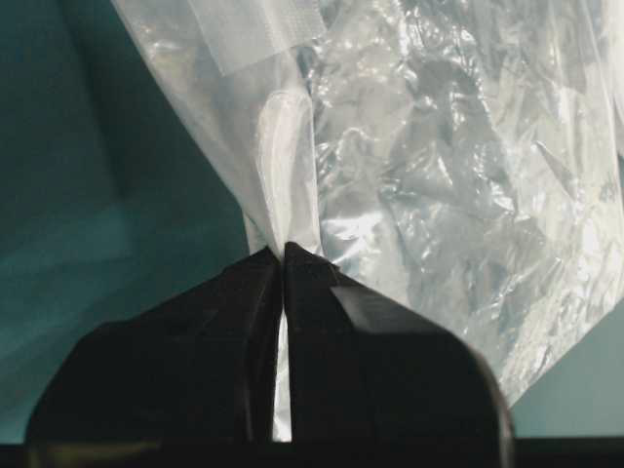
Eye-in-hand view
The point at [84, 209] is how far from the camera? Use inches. 5.5
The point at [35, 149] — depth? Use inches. 5.2
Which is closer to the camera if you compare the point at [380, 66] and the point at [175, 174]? point at [175, 174]
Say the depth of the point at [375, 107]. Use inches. 7.6
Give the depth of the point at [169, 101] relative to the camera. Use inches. 6.5
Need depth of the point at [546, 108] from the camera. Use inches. 9.7
